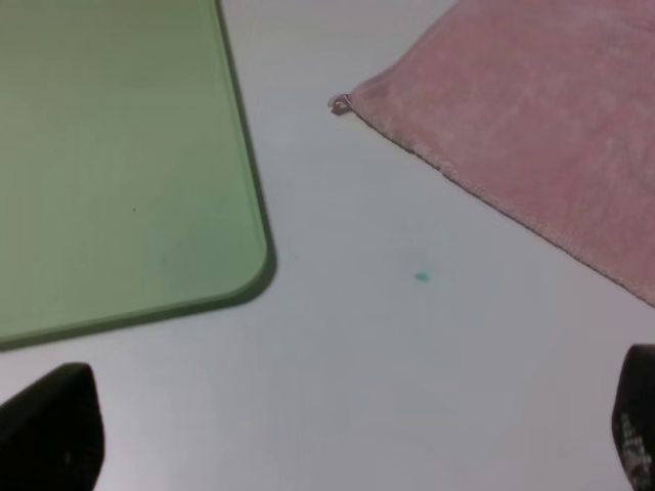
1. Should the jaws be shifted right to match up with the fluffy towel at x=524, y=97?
Yes.
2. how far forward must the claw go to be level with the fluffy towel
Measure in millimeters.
409 mm.
